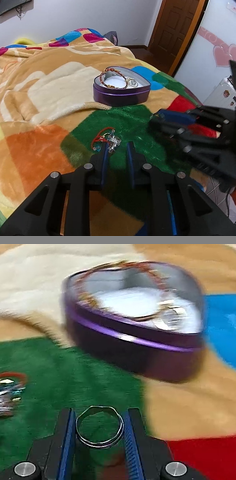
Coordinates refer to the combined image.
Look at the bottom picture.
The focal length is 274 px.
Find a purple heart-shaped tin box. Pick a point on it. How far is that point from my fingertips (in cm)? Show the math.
Where the fingertips would meet: pixel (97, 425), depth ≈ 12.9 cm
Purple heart-shaped tin box: pixel (135, 328), depth ≈ 14.8 cm
Forward = object depth - fingertip depth = 14.8 - 12.9 = 1.9 cm
Right of the fingertips ≈ 2.1 cm
Down from the fingertips ≈ -4.9 cm
Distance = sqrt(forward^2 + right^2 + down^2) = sqrt(1.9^2 + 2.1^2 + (-4.9)^2) = 5.7 cm
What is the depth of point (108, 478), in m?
0.12
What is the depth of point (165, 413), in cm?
14.1
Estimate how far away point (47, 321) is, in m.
0.20
